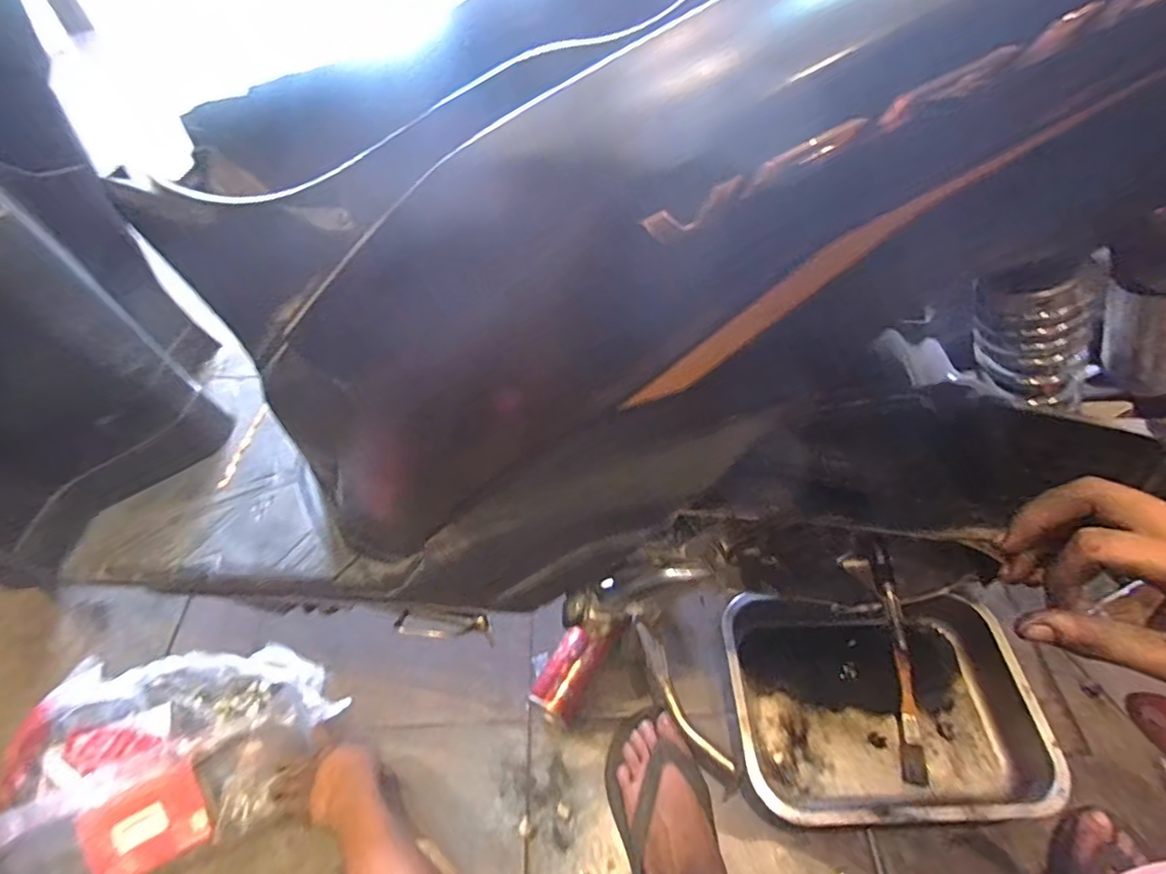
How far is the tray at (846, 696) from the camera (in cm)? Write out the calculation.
Edge pixels: (736, 730), (1053, 733)
Real size ~ 40.7 cm
Size in pixels = sqrt((1053 - 736)**2 + (733 - 730)**2) = 317 px
Focal length ~ 580 px
Distance = focal length * real size / size in pixels = 580 * 40.7 / 317 = 74.5 cm
